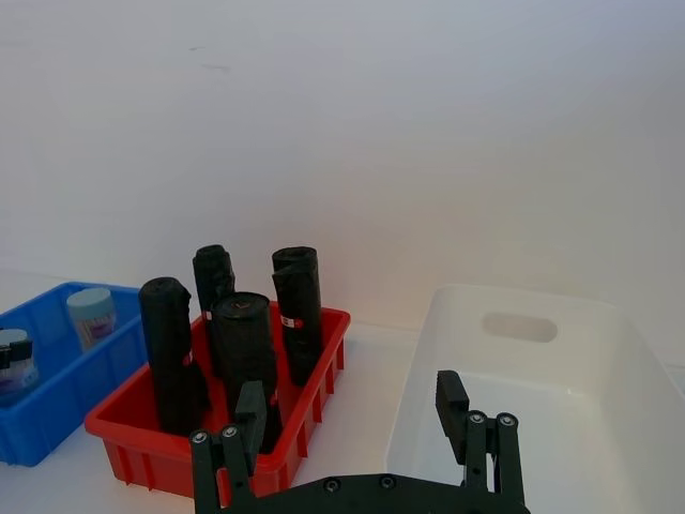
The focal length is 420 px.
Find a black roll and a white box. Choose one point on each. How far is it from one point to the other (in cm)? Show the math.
Black roll: at (182, 396), depth ≈ 39.8 cm
White box: at (558, 361), depth ≈ 46.0 cm
Offset in the image plane ≈ 38.9 cm
Depth offset = 46.0 - 39.8 = 6.2 cm
Straight-line distance = √(offset in the image plane² + depth offset²) = √(38.9² + 6.2²) = 39.4 cm
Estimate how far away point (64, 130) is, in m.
0.65
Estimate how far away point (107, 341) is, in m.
0.46
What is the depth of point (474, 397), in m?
0.47
